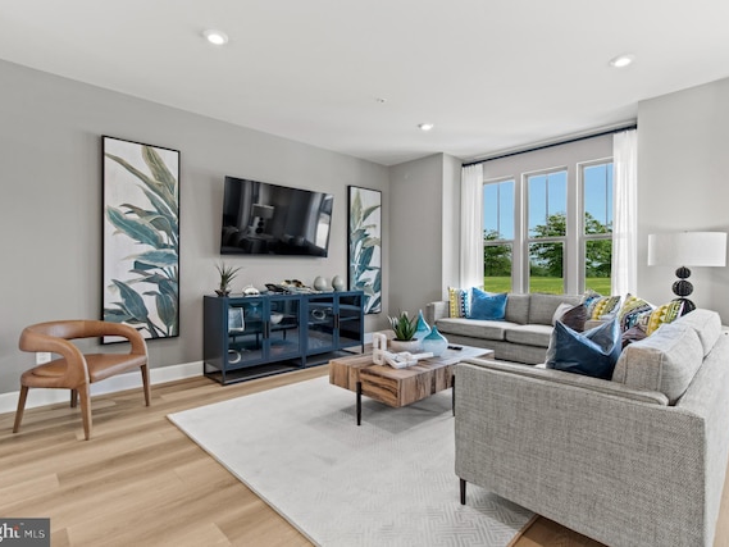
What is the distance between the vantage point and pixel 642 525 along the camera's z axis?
4.10 feet

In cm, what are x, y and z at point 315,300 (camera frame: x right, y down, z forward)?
(-54, 30, 436)

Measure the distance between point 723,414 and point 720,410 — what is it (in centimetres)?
14

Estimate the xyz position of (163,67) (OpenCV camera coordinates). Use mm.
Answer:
(-1556, -1597, 3025)

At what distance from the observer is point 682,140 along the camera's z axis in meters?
3.32

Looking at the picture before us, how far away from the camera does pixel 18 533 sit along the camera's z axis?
165 cm

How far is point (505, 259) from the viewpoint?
5.16m

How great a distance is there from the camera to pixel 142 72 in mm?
3107

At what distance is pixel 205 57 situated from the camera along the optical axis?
2.87 m

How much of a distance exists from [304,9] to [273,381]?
3039 millimetres

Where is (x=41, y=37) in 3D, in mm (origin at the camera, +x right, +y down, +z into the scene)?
(-2186, -1597, 2662)

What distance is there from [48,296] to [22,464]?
1426mm

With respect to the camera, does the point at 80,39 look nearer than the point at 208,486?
No

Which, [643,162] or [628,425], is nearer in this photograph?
[628,425]

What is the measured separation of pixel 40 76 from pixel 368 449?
3755 mm

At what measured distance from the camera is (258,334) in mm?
3921

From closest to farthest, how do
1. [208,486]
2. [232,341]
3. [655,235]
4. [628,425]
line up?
1. [628,425]
2. [208,486]
3. [655,235]
4. [232,341]

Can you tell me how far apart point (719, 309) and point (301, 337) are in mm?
3811

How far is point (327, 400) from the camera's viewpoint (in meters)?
3.19

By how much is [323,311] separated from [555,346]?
10.2 ft

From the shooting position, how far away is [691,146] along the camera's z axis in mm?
3284

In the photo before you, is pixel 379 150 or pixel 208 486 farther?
pixel 379 150

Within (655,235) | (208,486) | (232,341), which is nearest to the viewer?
(208,486)
